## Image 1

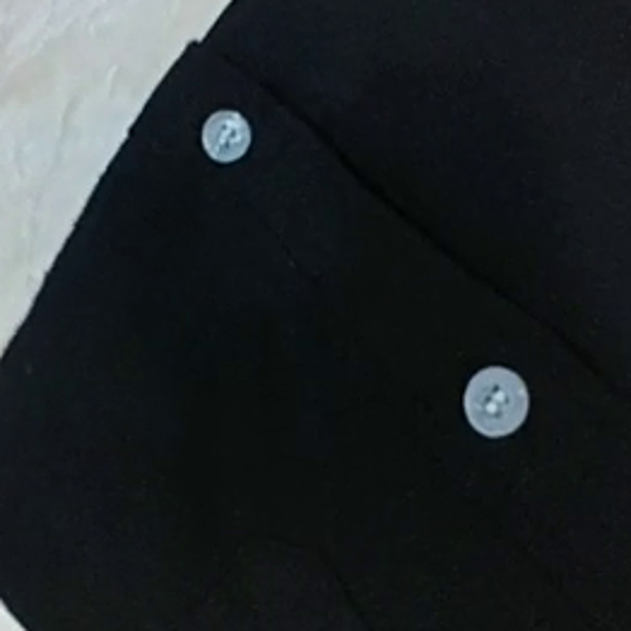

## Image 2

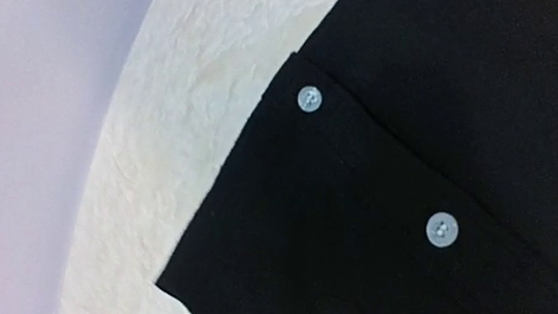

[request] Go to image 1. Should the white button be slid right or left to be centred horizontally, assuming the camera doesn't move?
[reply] left
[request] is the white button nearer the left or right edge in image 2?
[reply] right
